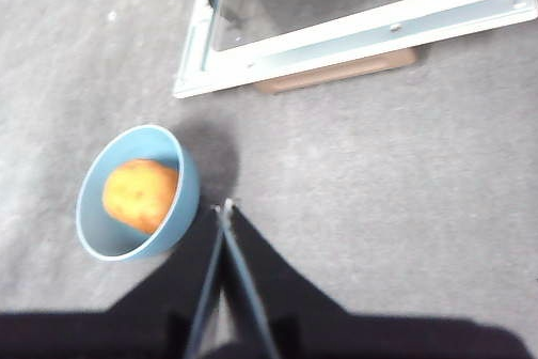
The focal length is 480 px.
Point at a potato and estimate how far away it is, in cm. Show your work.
Pixel: (139, 191)
Opposite edges: (124, 222), (154, 161)
Size in the image = √((154 - 124)² + (222 - 161)²) = 68 px
Physical size ≈ 5.7 cm
Depth = focal length · physical size / size in the image = 480 · 5.7 / 68 = 40.2 cm
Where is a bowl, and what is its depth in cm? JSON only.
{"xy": [108, 238], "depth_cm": 42.3}
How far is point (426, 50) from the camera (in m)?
0.374
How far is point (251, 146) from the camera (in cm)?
42.7
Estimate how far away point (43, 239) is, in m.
0.528
